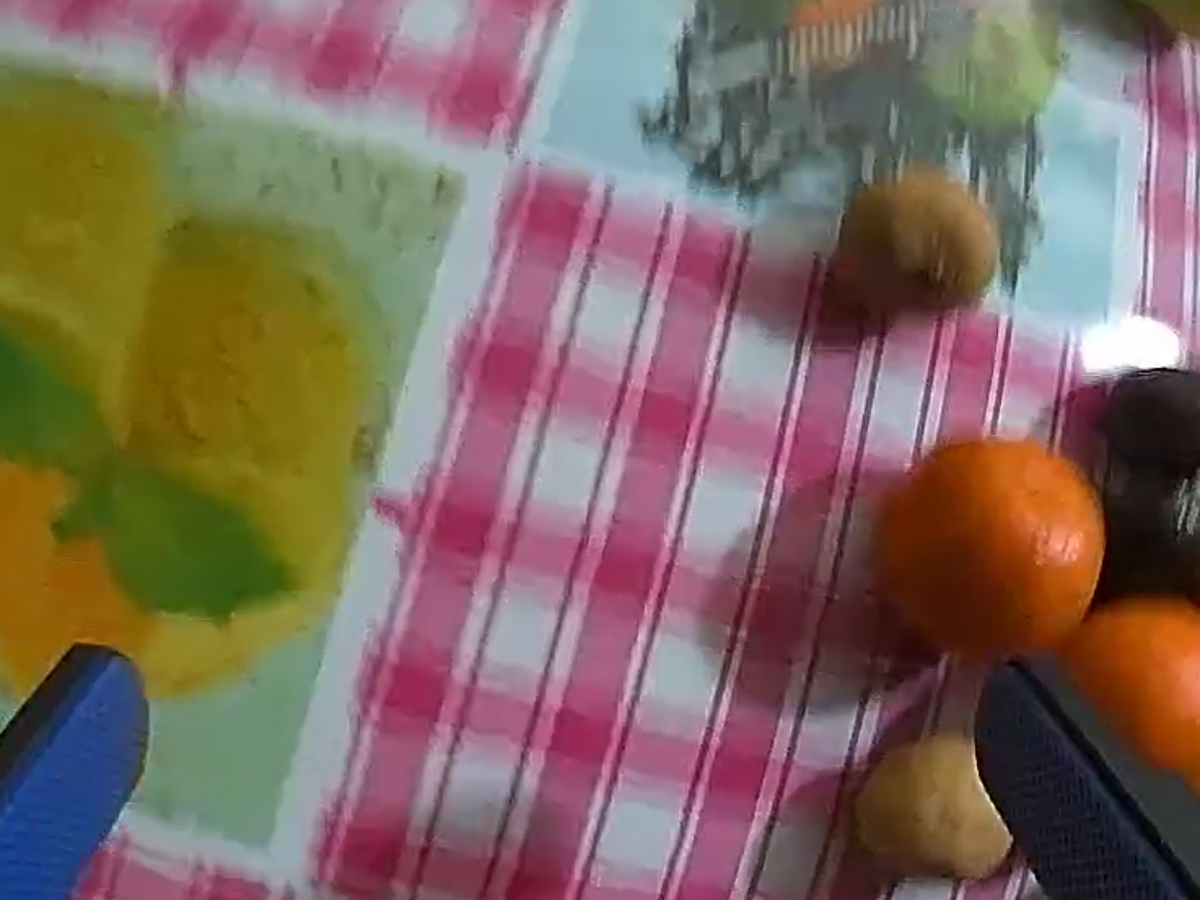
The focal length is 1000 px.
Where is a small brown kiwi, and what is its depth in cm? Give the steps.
Pixel: (920, 238)
Opposite edges: (902, 170), (920, 311)
Apparent span = sqrt((920 - 902)^2 + (311 - 170)^2) = 142 px
Physical span ≈ 2.3 cm
Distance = focal length * physical span / apparent span = 1000 * 2.3 / 142 = 16.2 cm
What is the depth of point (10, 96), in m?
0.160
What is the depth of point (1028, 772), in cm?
9.2
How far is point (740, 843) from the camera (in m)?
0.145
